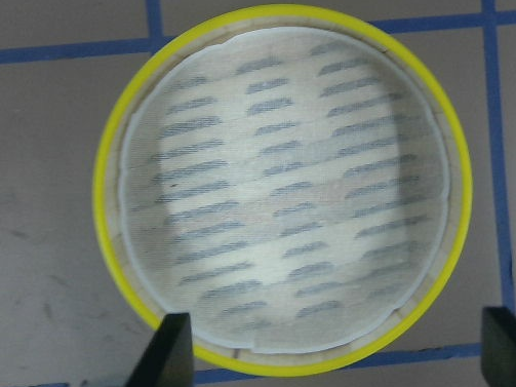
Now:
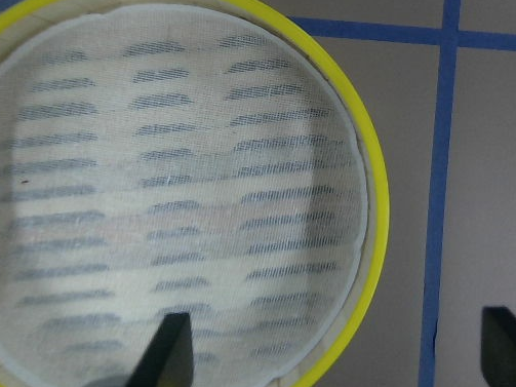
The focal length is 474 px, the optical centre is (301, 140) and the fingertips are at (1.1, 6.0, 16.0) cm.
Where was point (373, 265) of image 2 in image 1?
[463, 207]
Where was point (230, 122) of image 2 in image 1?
[327, 114]
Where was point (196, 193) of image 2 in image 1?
[308, 175]
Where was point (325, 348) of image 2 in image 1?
[434, 277]
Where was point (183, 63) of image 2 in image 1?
[283, 73]
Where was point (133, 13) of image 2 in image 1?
[241, 40]
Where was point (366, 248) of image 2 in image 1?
[453, 198]
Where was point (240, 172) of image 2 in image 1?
[340, 153]
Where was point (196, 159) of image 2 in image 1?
[304, 148]
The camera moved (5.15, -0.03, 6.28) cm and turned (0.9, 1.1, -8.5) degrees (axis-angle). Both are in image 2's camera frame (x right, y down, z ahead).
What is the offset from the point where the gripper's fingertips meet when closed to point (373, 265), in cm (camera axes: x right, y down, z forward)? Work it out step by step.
Match in image 1: (463, 207)
Lens distortion: small
Without the rotation = (463, 207) rotated by (-0.9, -1.1, 8.5) degrees = (441, 237)
Parallax in x = 441 - 373 = 68 px
Pixels from centre = 441 - 301 = 140 px
Depth = (focal length * move right - pixels from centre * move ahead) / parallax = (474 * 5.15 - 140 * 6.28) / 68 = (2441.1 - 879.2) / 68 = 1561.9 / 68 = 23.0 cm
Right of the camera = (x - centre x) * depth / focal length = (373 - 301) * 23.0 / 474 = 3.5 cm
Down from the camera = (y - centre y) * depth / focal length = (265 - 140) * 23.0 / 474 = 6.1 cm
Offset = (right, down, depth) - fingertips = (3.5, 6.1, 23.0) - (1.1, 6.0, 16.0) = (2.4, 0.1, 7.0) cm
If I closed now, would that point be between the fingertips? no
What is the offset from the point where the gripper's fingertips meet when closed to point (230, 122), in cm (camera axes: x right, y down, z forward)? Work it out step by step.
Match in image 1: (327, 114)
Lens distortion: small
Without the rotation = (327, 114) rotated by (-0.9, -1.1, 8.5) degrees = (321, 125)
Parallax in x = 321 - 230 = 91 px
Pixels from centre = 321 - 301 = 20 px
Depth = (focal length * move right - pixels from centre * move ahead) / parallax = (474 * 5.15 - 20 * 6.28) / 91 = (2441.1 - 125.6) / 91 = 2315.5 / 91 = 25.4 cm
Right of the camera = (x - centre x) * depth / focal length = (230 - 301) * 25.4 / 474 = -3.8 cm
Down from the camera = (y - centre y) * depth / focal length = (122 - 140) * 25.4 / 474 = -1.0 cm
Offset = (right, down, depth) - fingertips = (-3.8, -1.0, 25.4) - (1.1, 6.0, 16.0) = (-4.9, -7.0, 9.4) cm
If I closed now, would that point be between the fingertips? no
